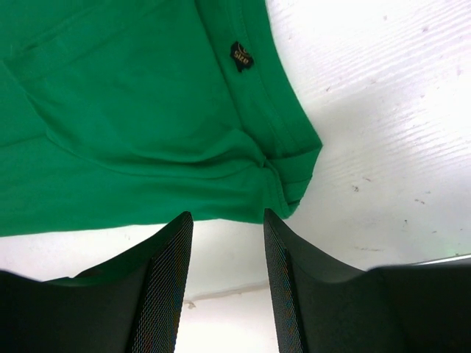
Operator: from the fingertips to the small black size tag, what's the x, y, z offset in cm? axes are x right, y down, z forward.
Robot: (0.9, -9.8, 4.1)
